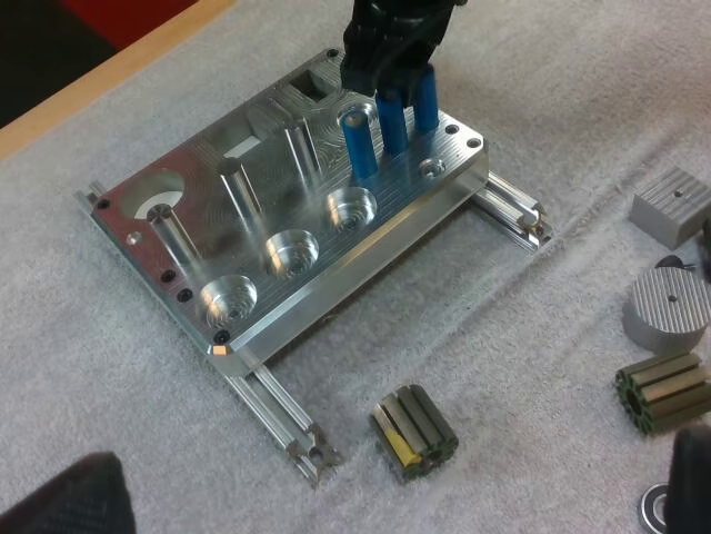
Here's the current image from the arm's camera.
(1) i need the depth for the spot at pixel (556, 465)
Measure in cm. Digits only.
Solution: 39.0
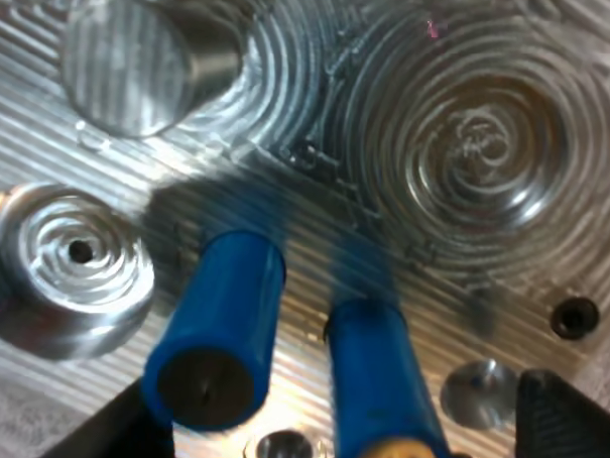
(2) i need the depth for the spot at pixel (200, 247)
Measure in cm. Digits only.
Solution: 12.9
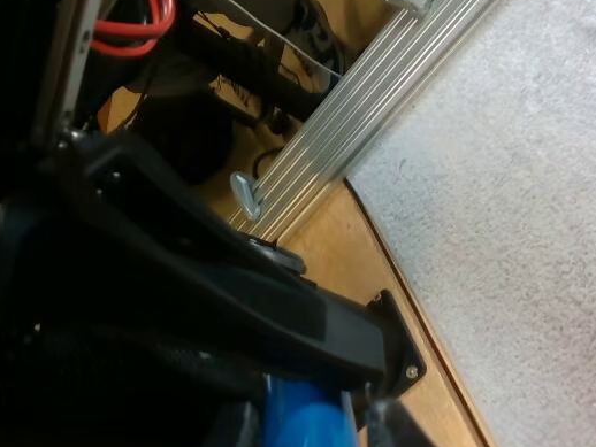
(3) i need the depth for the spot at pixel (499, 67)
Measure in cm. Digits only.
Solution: 51.7
